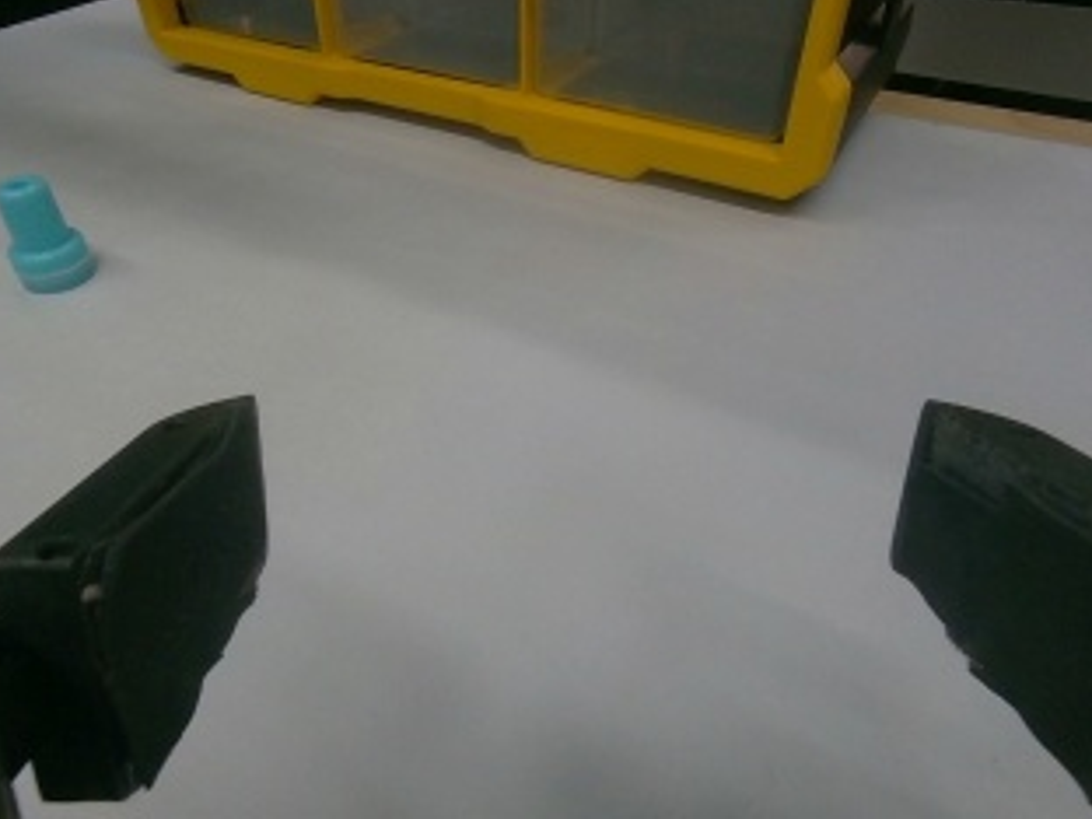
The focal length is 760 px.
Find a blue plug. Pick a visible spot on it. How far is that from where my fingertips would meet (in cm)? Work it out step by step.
Where the fingertips would meet: pixel (562, 456), depth: about 11.2 cm
Blue plug: pixel (43, 239), depth: about 26.8 cm
Ahead = object depth - fingertip depth = 26.8 - 11.2 = 15.6 cm
Right of the fingertips: about -17.2 cm
Down from the fingertips: about -6.5 cm
Distance = sqrt(ahead^2 + right^2 + down^2) = sqrt(15.6^2 + (-17.2)^2 + (-6.5)^2) = 24.1 cm
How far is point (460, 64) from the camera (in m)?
0.359
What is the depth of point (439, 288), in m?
0.274
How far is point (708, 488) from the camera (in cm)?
20.1
